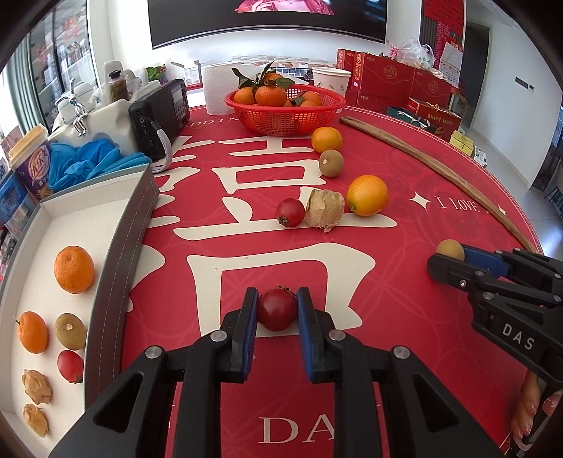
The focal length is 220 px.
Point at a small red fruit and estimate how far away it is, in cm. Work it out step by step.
Pixel: (290, 212)
Opposite edges: (275, 212), (305, 212)
Size in the image = 305 − 275 = 30 px
Physical size ≈ 2.1 cm
Distance = focal length × physical size ÷ size in the image = 220 × 2.1 ÷ 30 = 15.4 cm
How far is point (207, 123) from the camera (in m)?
0.314
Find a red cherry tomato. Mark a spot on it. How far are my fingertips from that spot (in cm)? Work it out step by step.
Where the fingertips would meet: pixel (275, 297), depth ≈ 13.1 cm
Red cherry tomato: pixel (276, 310), depth ≈ 10.7 cm
Ahead = object depth − fingertip depth = 10.7 − 13.1 = -2.4 cm
Right of the fingertips ≈ 0.0 cm
Down from the fingertips ≈ 0.1 cm
Straight-line distance = √(ahead² + right² + down²) = √((-2.4)² + 0.0² + 0.1²) = 2.4 cm
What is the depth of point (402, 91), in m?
0.991
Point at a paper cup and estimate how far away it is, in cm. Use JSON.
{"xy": [335, 80], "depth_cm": 28.3}
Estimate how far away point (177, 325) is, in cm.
11.8
